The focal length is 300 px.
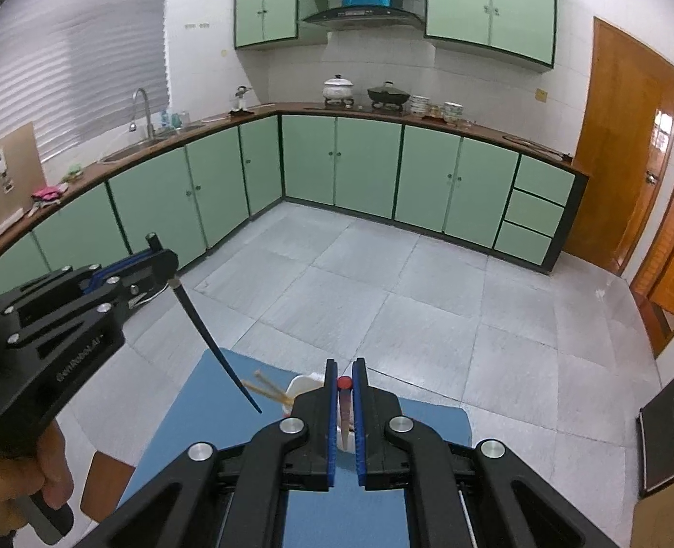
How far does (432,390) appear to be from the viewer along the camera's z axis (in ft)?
3.573

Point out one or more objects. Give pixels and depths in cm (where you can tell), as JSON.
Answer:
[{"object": "white holder", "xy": [303, 387]}, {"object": "mat", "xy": [190, 426], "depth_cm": 46.9}, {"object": "red-tipped chopstick", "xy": [344, 400]}]

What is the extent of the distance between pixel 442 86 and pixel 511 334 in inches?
69.95

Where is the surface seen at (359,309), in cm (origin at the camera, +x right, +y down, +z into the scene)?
(11.1, 17.5, 144.7)

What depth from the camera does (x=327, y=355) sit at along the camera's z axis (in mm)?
1229

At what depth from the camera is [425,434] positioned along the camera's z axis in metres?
0.067

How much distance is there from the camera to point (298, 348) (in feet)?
4.113

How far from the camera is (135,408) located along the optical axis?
94.3cm

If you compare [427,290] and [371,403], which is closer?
[371,403]

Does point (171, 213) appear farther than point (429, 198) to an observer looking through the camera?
No

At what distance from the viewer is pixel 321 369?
3.857 ft

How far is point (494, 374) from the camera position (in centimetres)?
112.7

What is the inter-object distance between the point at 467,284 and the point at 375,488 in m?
1.725

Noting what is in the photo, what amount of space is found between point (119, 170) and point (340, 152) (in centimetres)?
141.7

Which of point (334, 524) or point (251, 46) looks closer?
point (334, 524)

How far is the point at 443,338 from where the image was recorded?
4.257 feet

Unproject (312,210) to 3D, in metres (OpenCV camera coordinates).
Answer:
(-0.190, -0.501, 2.292)

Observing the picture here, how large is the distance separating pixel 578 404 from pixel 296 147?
7.868 ft
